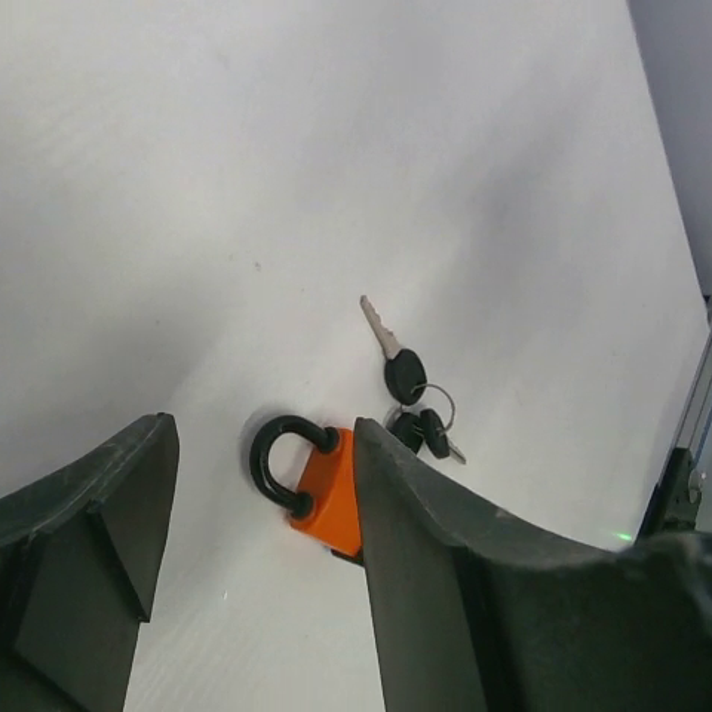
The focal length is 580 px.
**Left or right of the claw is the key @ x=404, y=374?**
Right

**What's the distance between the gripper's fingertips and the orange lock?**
2.9 inches

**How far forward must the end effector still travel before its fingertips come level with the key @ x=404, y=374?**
3.0 inches

